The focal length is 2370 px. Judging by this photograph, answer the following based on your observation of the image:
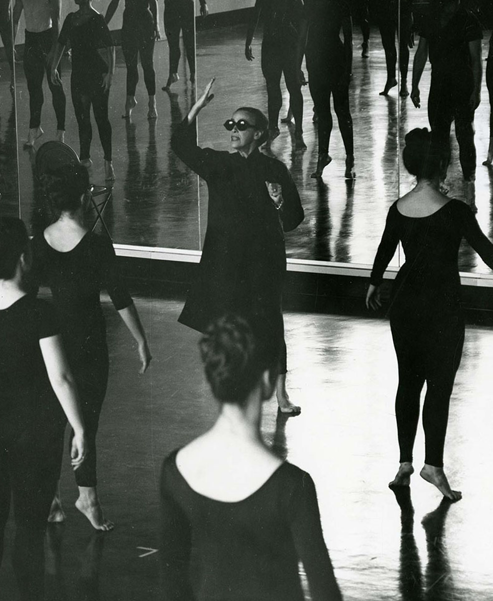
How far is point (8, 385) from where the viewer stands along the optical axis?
5.92m

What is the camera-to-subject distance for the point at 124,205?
27.7ft

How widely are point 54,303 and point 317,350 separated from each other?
2.01 meters

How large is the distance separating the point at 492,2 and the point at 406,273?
100 centimetres

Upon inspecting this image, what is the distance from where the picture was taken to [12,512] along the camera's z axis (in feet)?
21.9

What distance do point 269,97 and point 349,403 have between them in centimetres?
100

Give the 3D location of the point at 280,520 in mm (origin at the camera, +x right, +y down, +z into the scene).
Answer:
(54, 350, 3780)

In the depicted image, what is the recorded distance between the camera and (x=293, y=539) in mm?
3766

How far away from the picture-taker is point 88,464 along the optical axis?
701 cm

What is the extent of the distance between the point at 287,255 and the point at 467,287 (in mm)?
684

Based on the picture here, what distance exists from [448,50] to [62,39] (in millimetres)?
1339

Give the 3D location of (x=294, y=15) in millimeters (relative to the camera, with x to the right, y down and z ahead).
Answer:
(142, -843, 7024)

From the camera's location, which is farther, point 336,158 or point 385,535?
point 336,158

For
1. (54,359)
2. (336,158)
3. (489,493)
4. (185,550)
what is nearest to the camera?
(185,550)

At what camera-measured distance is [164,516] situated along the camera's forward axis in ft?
12.8

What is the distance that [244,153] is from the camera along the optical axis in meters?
6.33

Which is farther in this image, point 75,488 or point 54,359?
point 75,488

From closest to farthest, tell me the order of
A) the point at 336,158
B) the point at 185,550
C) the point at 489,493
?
the point at 185,550, the point at 489,493, the point at 336,158

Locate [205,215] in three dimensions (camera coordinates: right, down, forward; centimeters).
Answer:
(-14, -28, 778)

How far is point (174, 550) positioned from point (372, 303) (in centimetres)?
294

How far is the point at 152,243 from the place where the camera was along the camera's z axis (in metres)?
9.01

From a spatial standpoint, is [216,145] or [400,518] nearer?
[400,518]

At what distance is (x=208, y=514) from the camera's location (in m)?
3.84
